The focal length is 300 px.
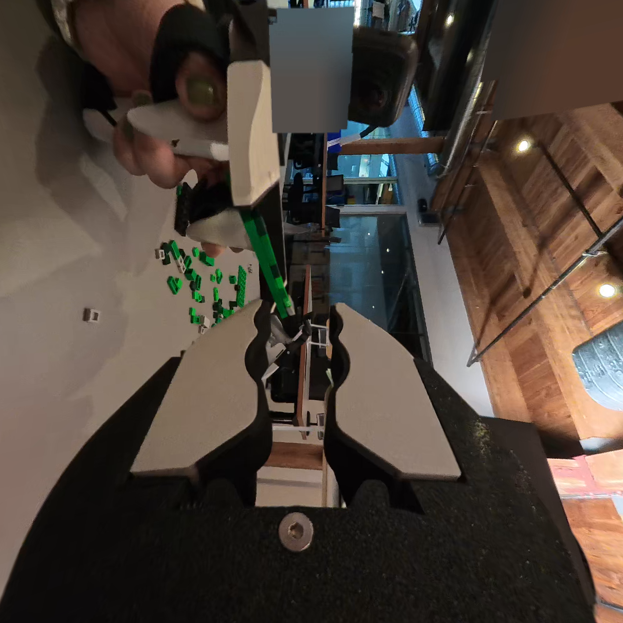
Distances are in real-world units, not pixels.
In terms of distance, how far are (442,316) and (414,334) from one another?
50.8 centimetres

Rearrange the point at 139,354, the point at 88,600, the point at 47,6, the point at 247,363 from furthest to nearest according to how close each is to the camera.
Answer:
the point at 139,354 > the point at 47,6 > the point at 247,363 > the point at 88,600

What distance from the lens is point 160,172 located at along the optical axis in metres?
0.167

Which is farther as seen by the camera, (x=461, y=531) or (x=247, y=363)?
(x=247, y=363)

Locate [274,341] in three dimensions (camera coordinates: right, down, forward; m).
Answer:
(-0.086, 0.071, 0.661)

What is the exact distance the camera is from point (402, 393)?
8.1cm

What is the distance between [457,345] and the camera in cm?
441.3

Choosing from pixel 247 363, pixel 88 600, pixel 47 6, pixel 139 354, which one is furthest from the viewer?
pixel 139 354

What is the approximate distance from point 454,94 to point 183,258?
5842 millimetres

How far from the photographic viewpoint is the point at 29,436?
0.446 feet

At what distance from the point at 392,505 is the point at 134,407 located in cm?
6.7

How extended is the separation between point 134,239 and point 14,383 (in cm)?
12.5

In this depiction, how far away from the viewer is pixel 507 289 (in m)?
4.344

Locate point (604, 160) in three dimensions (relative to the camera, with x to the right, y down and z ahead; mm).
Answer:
(2359, -1203, 2569)

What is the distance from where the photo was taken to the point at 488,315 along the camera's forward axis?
15.058 feet

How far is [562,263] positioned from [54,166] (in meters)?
4.365

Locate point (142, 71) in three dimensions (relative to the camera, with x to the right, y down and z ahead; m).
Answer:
(-0.090, -0.126, 0.160)

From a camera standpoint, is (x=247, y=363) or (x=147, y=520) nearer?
(x=147, y=520)

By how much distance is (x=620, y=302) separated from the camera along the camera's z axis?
9.014 ft

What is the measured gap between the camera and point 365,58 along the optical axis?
0.178 m

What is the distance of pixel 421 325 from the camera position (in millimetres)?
4747

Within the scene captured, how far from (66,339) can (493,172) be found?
548.8cm

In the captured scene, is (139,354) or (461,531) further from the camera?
(139,354)
